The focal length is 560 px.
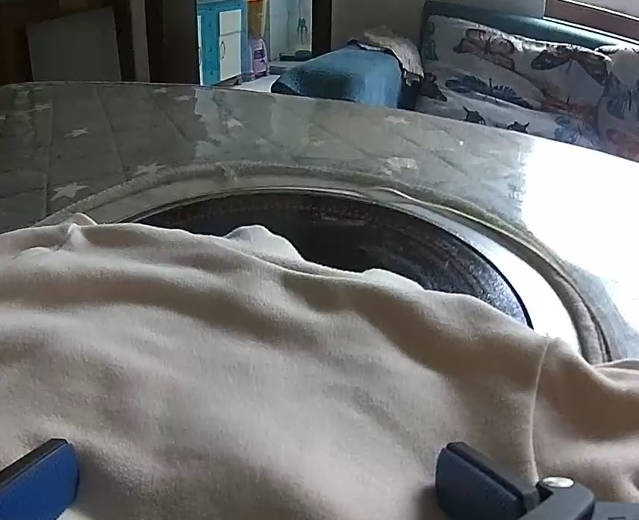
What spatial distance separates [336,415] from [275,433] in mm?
22

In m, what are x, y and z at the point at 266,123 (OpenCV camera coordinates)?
(-0.044, -0.118, 0.470)

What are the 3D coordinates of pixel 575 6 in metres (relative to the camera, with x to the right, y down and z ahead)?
(0.983, -0.971, 1.791)

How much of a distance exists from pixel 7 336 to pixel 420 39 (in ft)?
5.971

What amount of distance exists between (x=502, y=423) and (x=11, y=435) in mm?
149

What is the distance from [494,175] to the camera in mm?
389

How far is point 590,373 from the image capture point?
0.164 m

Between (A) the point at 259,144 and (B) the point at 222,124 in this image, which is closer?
(A) the point at 259,144

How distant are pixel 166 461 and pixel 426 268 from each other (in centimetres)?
18.0

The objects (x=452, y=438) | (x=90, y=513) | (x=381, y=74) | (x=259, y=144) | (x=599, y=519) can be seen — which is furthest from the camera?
(x=381, y=74)

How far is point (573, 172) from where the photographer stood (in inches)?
16.52

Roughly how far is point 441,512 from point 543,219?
24.6cm

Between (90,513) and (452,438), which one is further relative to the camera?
(452,438)

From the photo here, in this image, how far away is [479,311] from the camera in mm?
199

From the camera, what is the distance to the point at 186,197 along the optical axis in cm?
33.7

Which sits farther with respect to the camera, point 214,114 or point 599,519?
point 214,114

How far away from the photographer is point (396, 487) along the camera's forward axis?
141mm

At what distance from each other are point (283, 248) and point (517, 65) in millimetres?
1567

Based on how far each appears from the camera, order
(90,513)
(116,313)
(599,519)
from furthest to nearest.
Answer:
1. (116,313)
2. (90,513)
3. (599,519)

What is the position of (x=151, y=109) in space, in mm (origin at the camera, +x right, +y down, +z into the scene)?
(-160, -150, 512)

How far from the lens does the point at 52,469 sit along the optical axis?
0.113 m

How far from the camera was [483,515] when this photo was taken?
10.9cm

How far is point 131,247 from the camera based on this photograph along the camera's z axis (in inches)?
9.37
